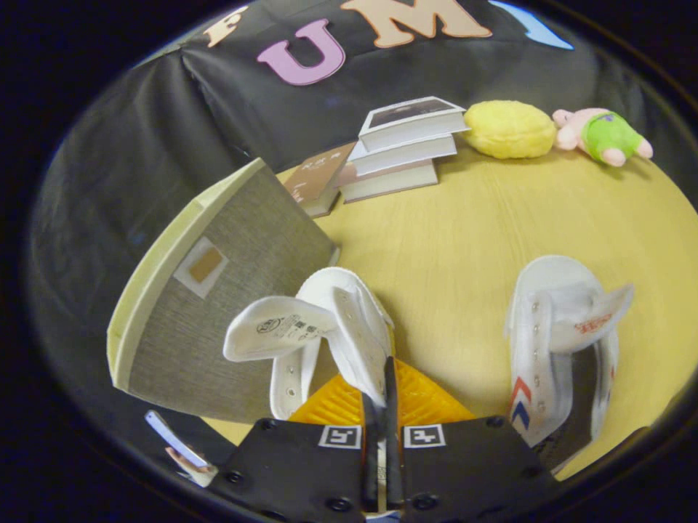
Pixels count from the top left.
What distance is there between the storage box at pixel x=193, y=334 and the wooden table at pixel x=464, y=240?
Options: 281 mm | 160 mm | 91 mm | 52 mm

281 mm

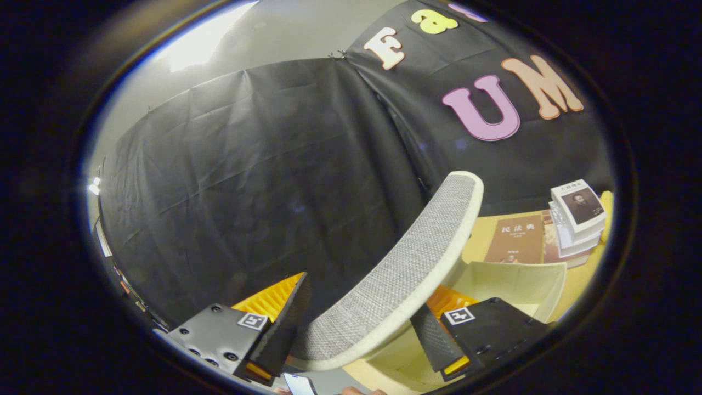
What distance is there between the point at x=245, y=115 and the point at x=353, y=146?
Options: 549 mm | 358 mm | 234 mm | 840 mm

549 mm

